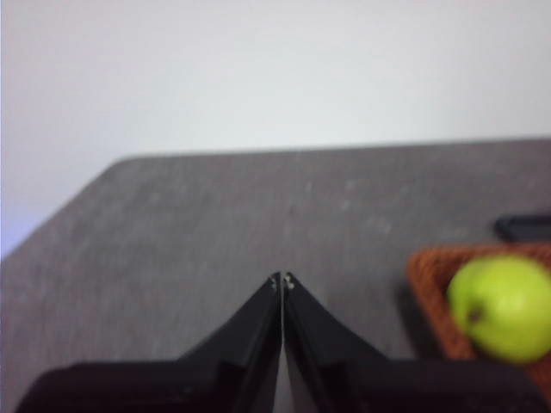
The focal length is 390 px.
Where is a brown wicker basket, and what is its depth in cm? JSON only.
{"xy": [431, 267], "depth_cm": 31.7}
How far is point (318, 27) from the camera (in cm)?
68.5
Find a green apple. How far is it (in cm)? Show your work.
Location: (498, 292)
Edges: (498, 255), (498, 357)
Apparent size = 357 − 255 = 102 px
Actual size ≈ 7.0 cm
Distance = focal length × actual size / apparent size = 390 × 7.0 / 102 = 26.8 cm
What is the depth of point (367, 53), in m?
0.708
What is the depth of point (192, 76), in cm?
71.5
